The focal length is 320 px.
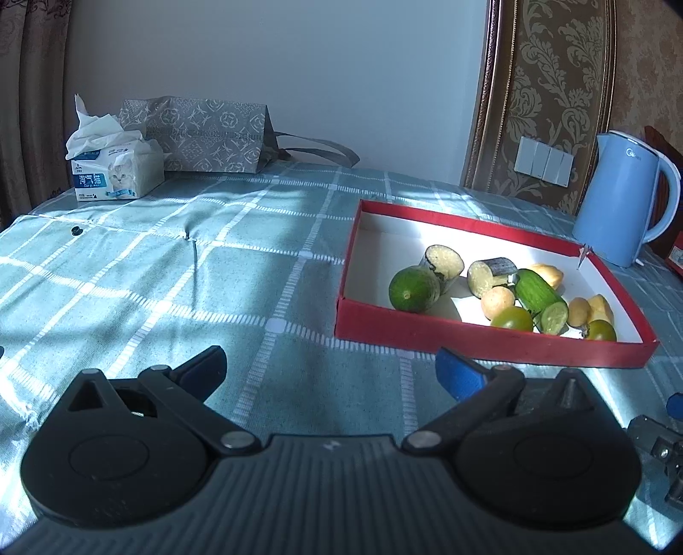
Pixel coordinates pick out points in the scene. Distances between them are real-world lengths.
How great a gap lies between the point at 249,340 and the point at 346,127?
0.64 meters

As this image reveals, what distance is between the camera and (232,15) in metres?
0.58

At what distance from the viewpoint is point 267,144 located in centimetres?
52.4

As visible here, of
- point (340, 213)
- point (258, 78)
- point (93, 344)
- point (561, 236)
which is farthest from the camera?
point (258, 78)

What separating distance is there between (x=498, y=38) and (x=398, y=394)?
29.32 inches

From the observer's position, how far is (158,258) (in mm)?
268

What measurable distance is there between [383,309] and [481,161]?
0.62m

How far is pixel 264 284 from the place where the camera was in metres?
0.25

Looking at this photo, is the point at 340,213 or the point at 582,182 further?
the point at 582,182

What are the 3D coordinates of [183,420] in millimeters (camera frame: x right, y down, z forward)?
(-35, 36, 64)

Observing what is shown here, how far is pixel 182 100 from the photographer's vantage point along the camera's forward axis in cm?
44.2

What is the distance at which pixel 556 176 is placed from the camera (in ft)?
2.09

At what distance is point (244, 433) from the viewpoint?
6.1 cm

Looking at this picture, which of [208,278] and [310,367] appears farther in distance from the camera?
[208,278]

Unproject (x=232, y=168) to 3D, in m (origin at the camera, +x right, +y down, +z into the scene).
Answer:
(-0.161, -0.165, 0.476)

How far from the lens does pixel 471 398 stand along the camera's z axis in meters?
0.07

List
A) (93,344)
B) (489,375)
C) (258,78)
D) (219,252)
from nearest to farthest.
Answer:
(489,375), (93,344), (219,252), (258,78)

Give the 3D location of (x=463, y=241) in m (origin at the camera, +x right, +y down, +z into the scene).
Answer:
(0.151, -0.034, 0.342)

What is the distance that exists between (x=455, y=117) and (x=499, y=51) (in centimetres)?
20.3

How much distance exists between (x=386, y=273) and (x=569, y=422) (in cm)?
23.4

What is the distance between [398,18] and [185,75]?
56.4 centimetres

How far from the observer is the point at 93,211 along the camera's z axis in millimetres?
344
